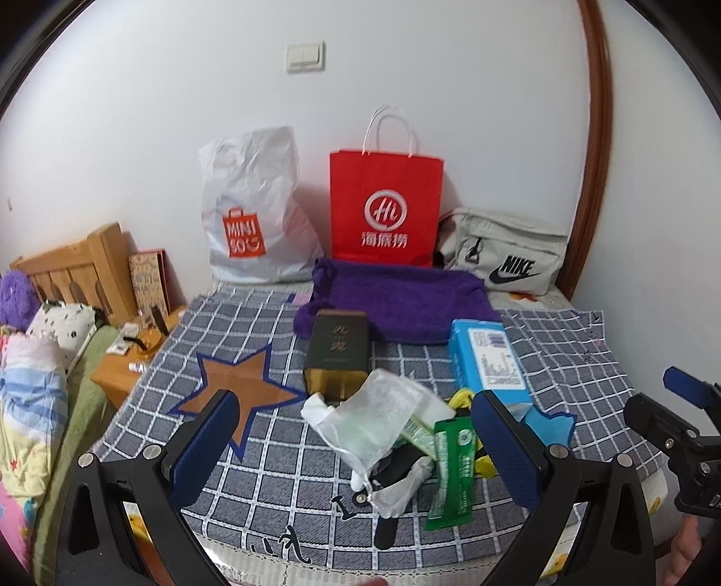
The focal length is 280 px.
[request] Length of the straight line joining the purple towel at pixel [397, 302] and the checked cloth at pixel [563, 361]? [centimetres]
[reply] About 34.7 cm
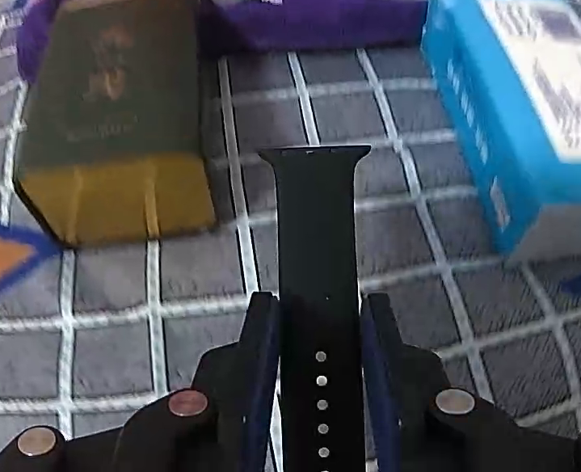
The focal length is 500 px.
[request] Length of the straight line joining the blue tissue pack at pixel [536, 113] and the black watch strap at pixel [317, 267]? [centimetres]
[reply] About 13.1 cm
